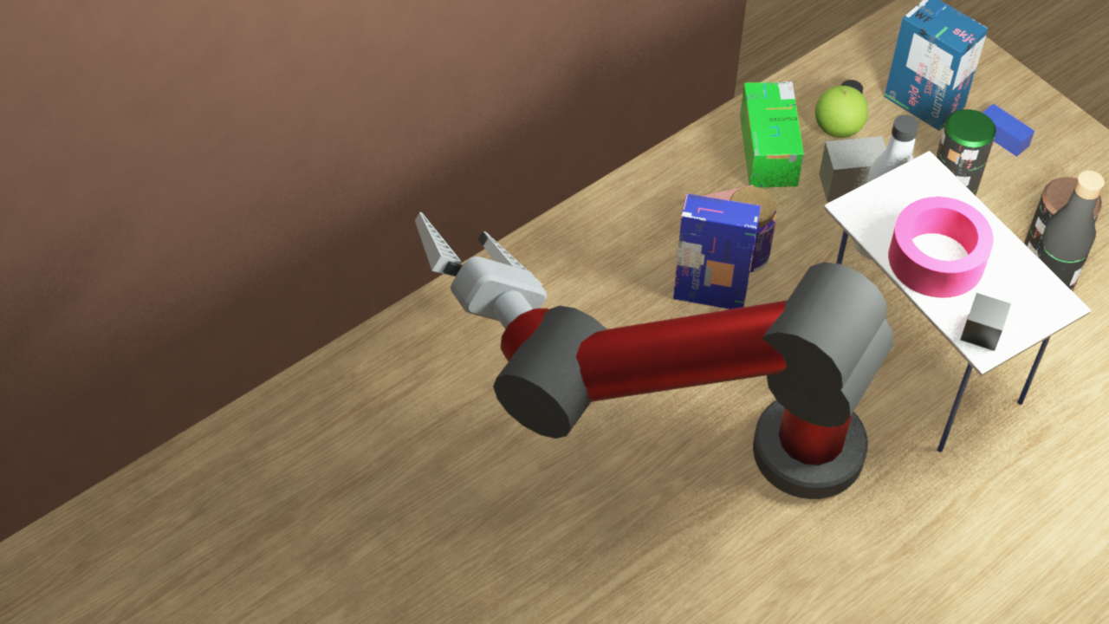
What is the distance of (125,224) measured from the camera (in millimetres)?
2262

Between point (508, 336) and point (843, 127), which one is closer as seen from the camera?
point (508, 336)

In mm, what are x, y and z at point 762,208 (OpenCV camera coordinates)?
(262, -130, 2100)

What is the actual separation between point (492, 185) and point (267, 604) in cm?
105.8

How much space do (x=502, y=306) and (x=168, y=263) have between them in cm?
64.9

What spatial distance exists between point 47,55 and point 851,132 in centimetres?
105.3

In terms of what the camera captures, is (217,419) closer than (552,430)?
No

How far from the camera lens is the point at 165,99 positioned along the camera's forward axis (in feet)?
7.066

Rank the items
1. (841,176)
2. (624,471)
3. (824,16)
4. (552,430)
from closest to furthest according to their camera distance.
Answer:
(552,430), (624,471), (841,176), (824,16)

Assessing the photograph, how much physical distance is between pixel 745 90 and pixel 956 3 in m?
1.300

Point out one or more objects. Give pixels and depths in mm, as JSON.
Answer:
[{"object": "block", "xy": [1009, 131], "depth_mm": 2281}]

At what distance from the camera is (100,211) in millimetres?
2215

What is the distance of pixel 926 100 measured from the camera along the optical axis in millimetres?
2302

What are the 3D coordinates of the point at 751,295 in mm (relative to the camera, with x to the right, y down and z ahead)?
(254, -21, 2154)

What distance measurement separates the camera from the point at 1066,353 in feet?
6.896

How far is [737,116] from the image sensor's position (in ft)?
7.670

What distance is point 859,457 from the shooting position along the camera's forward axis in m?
1.971

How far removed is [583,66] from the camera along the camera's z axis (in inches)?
106.98
